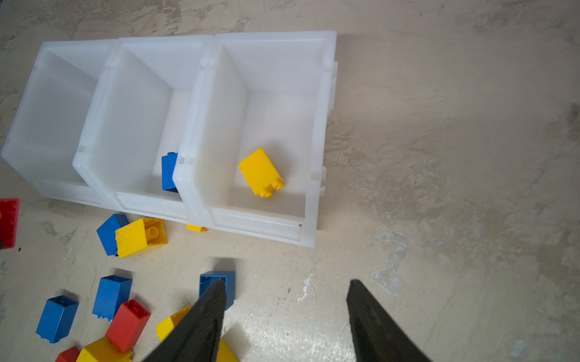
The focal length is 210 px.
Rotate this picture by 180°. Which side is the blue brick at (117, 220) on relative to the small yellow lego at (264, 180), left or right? Right.
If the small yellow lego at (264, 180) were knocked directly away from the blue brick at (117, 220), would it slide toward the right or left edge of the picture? Right.
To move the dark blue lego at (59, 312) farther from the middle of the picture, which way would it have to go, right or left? Left.
